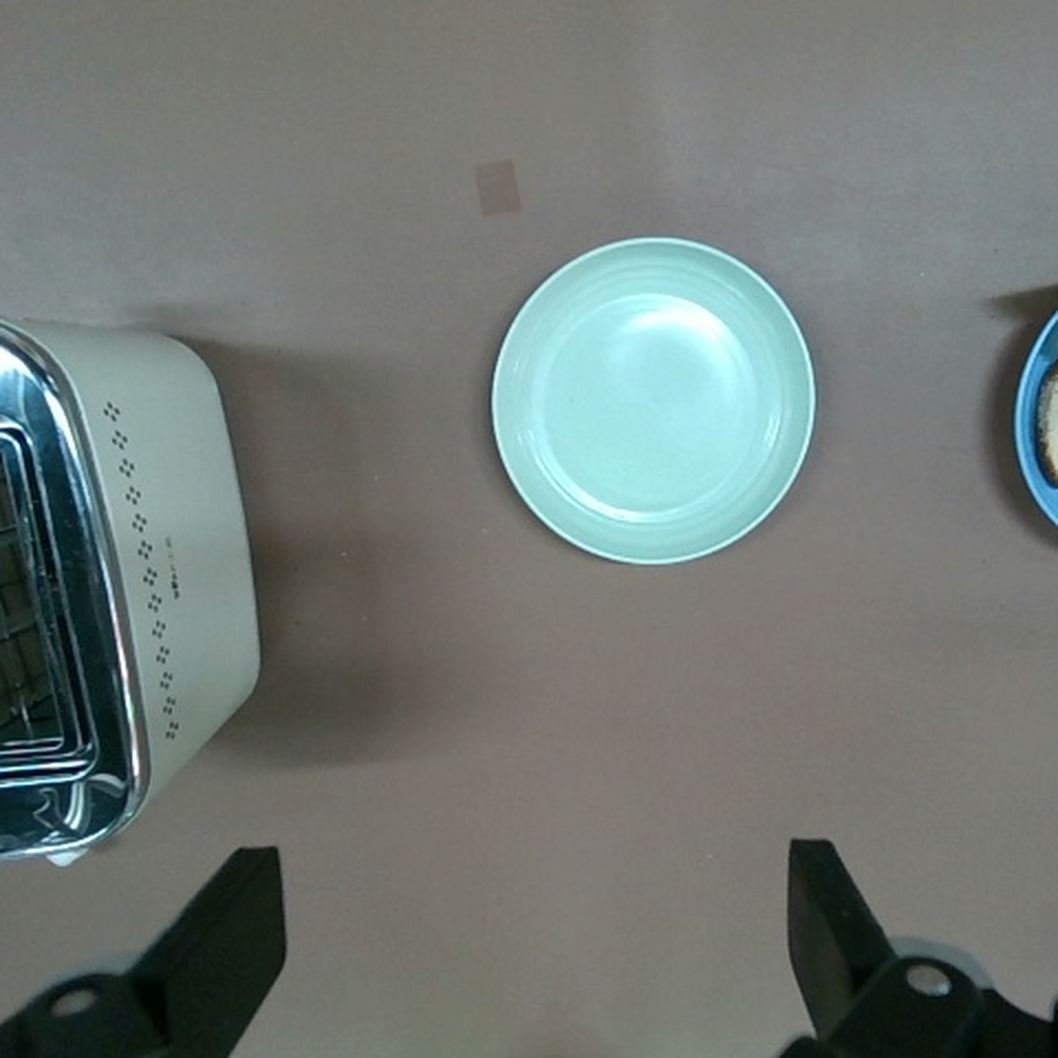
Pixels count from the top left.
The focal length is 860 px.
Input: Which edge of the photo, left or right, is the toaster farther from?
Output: right
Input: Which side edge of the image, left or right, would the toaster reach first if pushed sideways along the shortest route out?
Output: left
